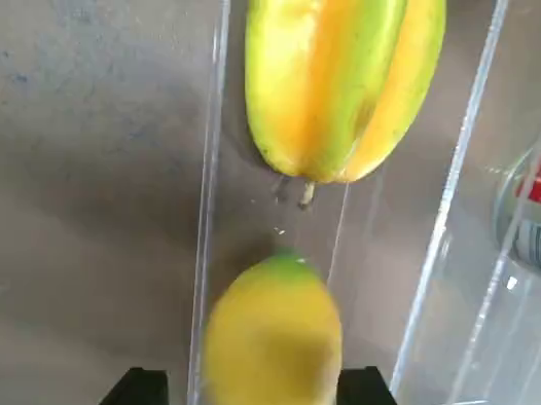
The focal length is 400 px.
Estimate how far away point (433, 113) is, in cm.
20.4
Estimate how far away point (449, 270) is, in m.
0.245
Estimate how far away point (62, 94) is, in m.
0.157
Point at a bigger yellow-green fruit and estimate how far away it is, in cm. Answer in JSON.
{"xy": [345, 83], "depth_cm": 12.4}
